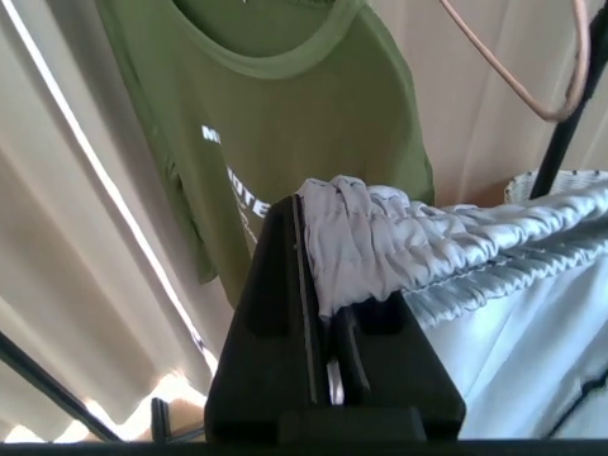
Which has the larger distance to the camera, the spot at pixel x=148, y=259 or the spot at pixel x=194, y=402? spot at pixel x=194, y=402
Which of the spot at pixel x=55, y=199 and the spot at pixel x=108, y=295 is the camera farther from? spot at pixel x=108, y=295
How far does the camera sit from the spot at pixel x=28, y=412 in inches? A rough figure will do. 34
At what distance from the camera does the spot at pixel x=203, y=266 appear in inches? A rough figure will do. 28
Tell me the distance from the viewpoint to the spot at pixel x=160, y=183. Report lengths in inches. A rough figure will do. 22
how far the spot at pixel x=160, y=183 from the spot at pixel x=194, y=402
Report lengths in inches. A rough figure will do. 26
